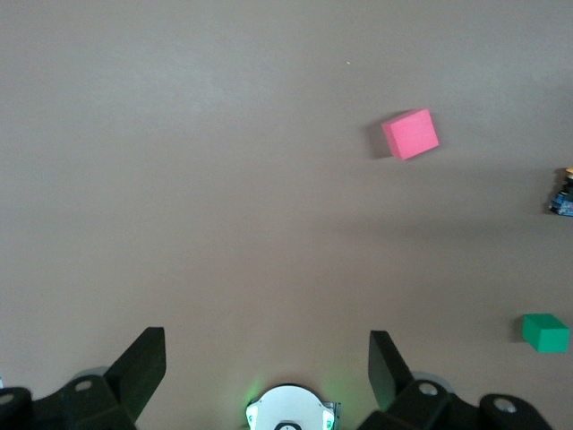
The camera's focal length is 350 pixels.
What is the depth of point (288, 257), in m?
0.655
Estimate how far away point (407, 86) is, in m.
0.562
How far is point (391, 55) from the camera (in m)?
0.550
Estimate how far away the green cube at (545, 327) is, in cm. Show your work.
True span ≈ 7.1 cm
Edge pixels: (545, 313), (545, 352)
Span in the image = 352 - 313 = 39 px
Depth = focal length × true span / span in the image = 350 × 7.1 / 39 = 63.7 cm
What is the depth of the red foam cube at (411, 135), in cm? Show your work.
True span ≈ 6.4 cm
Edge pixels: (403, 114), (418, 154)
Span in the image = √((418 - 403)² + (154 - 114)²) = 43 px
Depth = focal length × true span / span in the image = 350 × 6.4 / 43 = 52.1 cm
